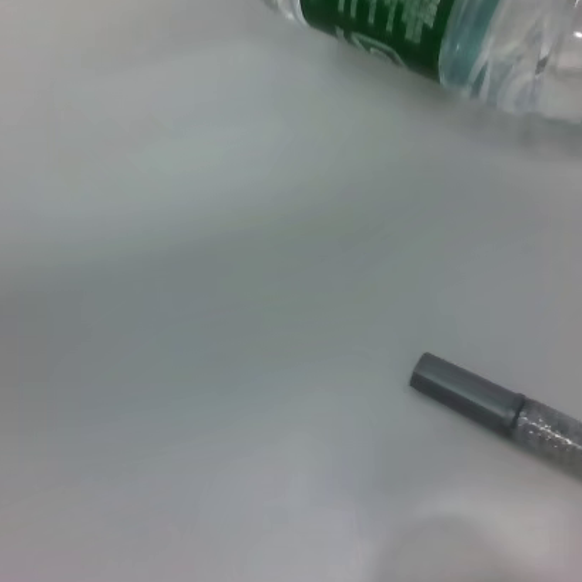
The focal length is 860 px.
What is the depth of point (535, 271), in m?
0.273
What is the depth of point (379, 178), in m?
0.298
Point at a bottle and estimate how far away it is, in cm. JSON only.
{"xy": [490, 2], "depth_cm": 25.6}
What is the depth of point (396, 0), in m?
0.267
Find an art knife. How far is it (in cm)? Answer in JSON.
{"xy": [575, 432], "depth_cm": 25.0}
